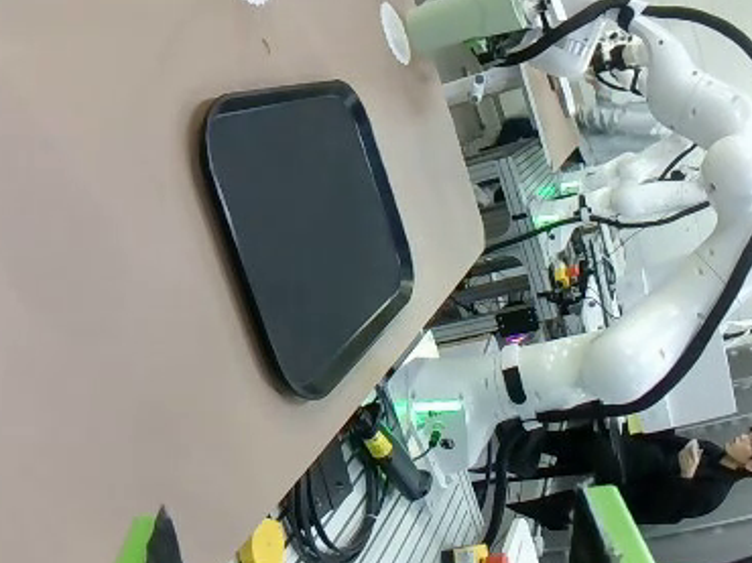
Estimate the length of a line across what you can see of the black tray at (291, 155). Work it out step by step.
Physical size ~ 26.2 cm
Edges: (269, 91), (355, 360)
Size in the image = sqrt((355 - 269)**2 + (360 - 91)**2) = 282 px
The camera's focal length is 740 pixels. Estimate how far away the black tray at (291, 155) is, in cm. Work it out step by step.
Depth = focal length * physical size / size in the image = 740 * 26.2 / 282 = 68.8 cm
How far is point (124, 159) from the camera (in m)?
0.467
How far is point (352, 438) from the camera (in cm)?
96.5
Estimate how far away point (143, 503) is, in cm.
41.1
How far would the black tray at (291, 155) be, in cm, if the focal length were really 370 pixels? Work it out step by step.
Depth = focal length * physical size / size in the image = 370 * 26.2 / 282 = 34.4 cm
